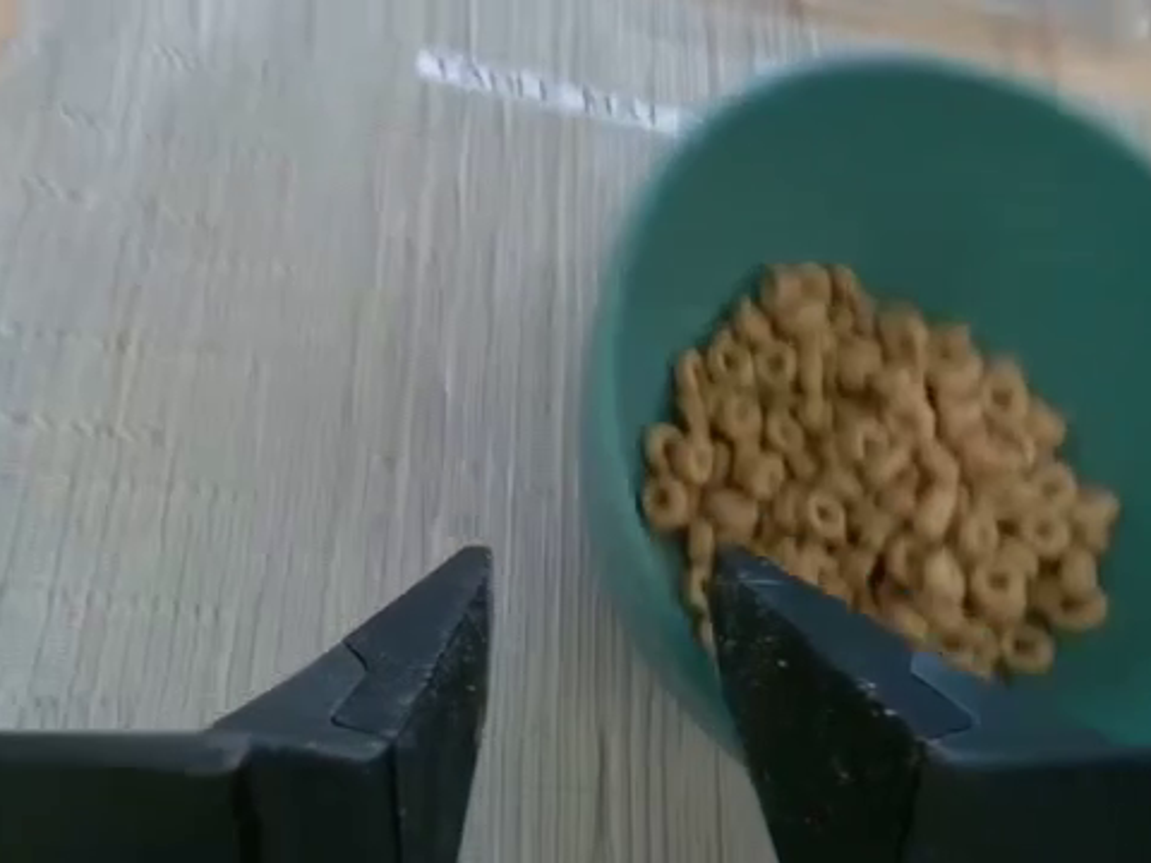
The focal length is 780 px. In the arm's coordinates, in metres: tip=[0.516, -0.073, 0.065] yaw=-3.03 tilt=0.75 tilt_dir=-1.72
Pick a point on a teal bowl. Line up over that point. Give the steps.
Teal bowl: pixel (900, 169)
Where the gripper would land: (504, 634)
Gap right in the image: about 0.081 m
Gap up in the image: about 0.100 m
Image right, in the arm's axes = (cos(yaw), sin(yaw)) = (cos(-3.03), sin(-3.03)) = (-0.994, -0.111)
Image up, in the arm's axes = (-sin(yaw), cos(yaw)) = (0.111, -0.994)
Move = gap right * image right + gap up * image up = 0.081 * (-0.994, -0.111) + 0.100 * (0.111, -0.994) = (-0.069, -0.108) m
Goal = tip + move = (0.516, -0.073) + (-0.069, -0.108) = (0.447, -0.181) m
Length of the move = sqrt((-0.069)^2 + (-0.108)^2) = 0.128 m
Lined up before the move (within 0.02 m)? 0.128 >= 0.02, so no
